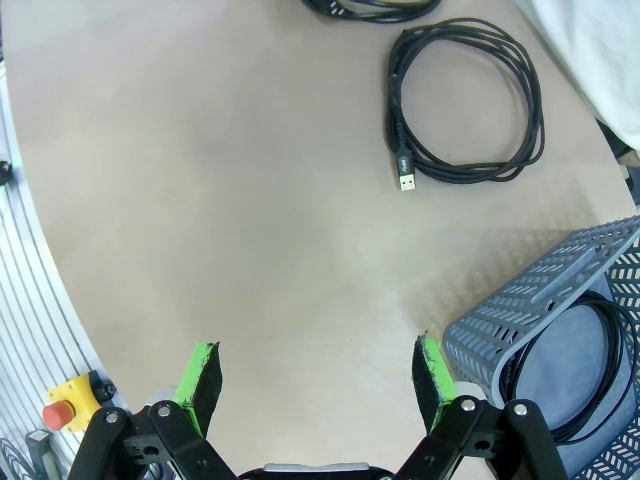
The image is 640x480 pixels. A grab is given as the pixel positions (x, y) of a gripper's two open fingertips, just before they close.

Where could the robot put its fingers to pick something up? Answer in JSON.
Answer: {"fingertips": [[372, 104], [409, 102]]}

